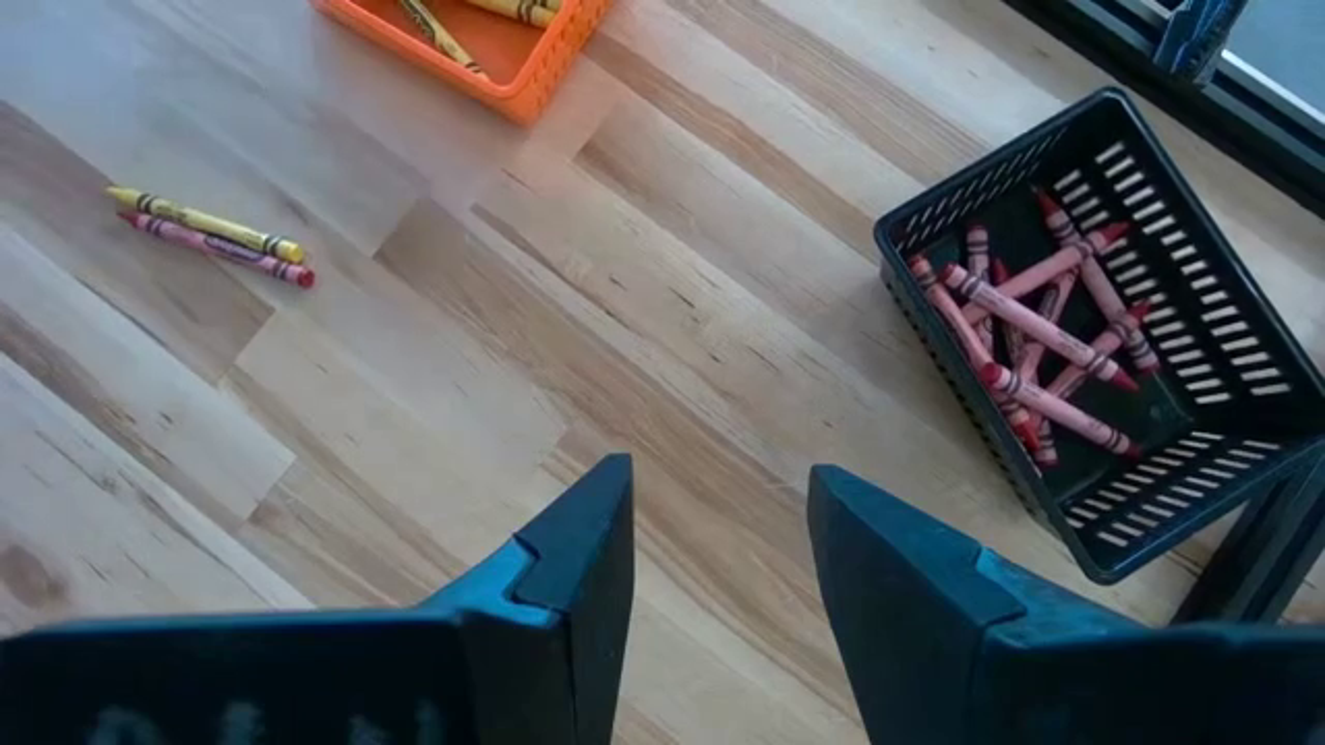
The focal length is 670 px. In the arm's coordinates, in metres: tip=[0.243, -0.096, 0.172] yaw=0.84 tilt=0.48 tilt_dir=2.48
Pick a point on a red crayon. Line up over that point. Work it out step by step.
Red crayon: at (955, 278)
Going straight down, the gripper lands at: (715, 468)
Error right in the image ~ 0.098 m
Error up in the image ~ 0.077 m
Image right, in the arm's axes = (cos(yaw), sin(yaw)) = (cos(0.84), sin(0.84)) = (0.667, 0.745)
Image up, in the arm's axes = (-sin(yaw), cos(yaw)) = (-0.745, 0.667)
Move = error right * image right + error up * image up = 0.098 * (0.667, 0.745) + 0.077 * (-0.745, 0.667) = (0.008, 0.124) m
New position = tip + move = (0.243, -0.096) + (0.008, 0.124) = (0.251, 0.028) m
Length of the move = sqrt(0.008**2 + 0.124**2) = 0.124 m
Lined up before moving (within 0.02 m)? 0.124 >= 0.02, so no
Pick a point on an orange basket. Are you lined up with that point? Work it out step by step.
Orange basket: at (522, 81)
Going straight down, the gripper lands at: (715, 468)
Error right in the image ~ -0.075 m
Error up in the image ~ 0.149 m
Image right, in the arm's axes = (cos(yaw), sin(yaw)) = (cos(0.84), sin(0.84)) = (0.667, 0.745)
Image up, in the arm's axes = (-sin(yaw), cos(yaw)) = (-0.745, 0.667)
Move = error right * image right + error up * image up = -0.075 * (0.667, 0.745) + 0.149 * (-0.745, 0.667) = (-0.161, 0.044) m
New position = tip + move = (0.243, -0.096) + (-0.161, 0.044) = (0.082, -0.052) m
Length of the move = sqrt((-0.161)**2 + 0.044**2) = 0.167 m
Lined up (within 0.02 m)? 0.167 >= 0.02, so no
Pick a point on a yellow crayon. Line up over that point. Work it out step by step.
Yellow crayon: at (135, 199)
Going straight down, the gripper lands at: (715, 468)
Error right in the image ~ -0.260 m
Error up in the image ~ 0.120 m
Image right, in the arm's axes = (cos(yaw), sin(yaw)) = (cos(0.84), sin(0.84)) = (0.667, 0.745)
Image up, in the arm's axes = (-sin(yaw), cos(yaw)) = (-0.745, 0.667)
Move = error right * image right + error up * image up = -0.260 * (0.667, 0.745) + 0.120 * (-0.745, 0.667) = (-0.263, -0.114) m
New position = tip + move = (0.243, -0.096) + (-0.263, -0.114) = (-0.020, -0.210) m
Length of the move = sqrt((-0.263)**2 + (-0.114)**2) = 0.287 m
Lined up before moving (within 0.02 m)? 0.287 >= 0.02, so no
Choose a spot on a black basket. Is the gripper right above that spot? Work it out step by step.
Black basket: at (1222, 416)
Going straight down, the gripper lands at: (715, 468)
Error right in the image ~ 0.211 m
Error up in the image ~ 0.021 m
Image right, in the arm's axes = (cos(yaw), sin(yaw)) = (cos(0.84), sin(0.84)) = (0.667, 0.745)
Image up, in the arm's axes = (-sin(yaw), cos(yaw)) = (-0.745, 0.667)
Move = error right * image right + error up * image up = 0.211 * (0.667, 0.745) + 0.021 * (-0.745, 0.667) = (0.125, 0.171) m
New position = tip + move = (0.243, -0.096) + (0.125, 0.171) = (0.368, 0.075) m
Length of the move = sqrt(0.125**2 + 0.171**2) = 0.212 m
Lined up (within 0.02 m)? 0.212 >= 0.02, so no
